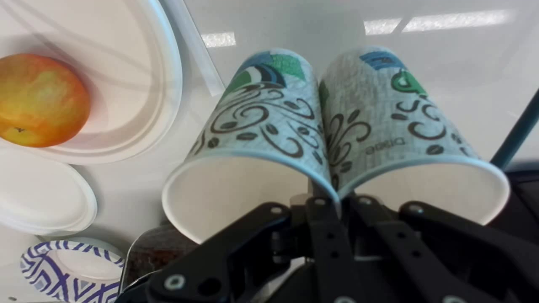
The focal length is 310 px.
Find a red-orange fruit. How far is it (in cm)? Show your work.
Position in the image: (42, 101)
Edge pixels: (45, 56), (45, 147)
Apparent size = 147 - 56 = 91 px
Real size ~ 7.6 cm
Depth = focal length * real size / apparent size = 310 * 7.6 / 91 = 25.9 cm
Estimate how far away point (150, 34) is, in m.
0.255
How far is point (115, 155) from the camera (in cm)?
31.7
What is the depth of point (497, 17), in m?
0.244
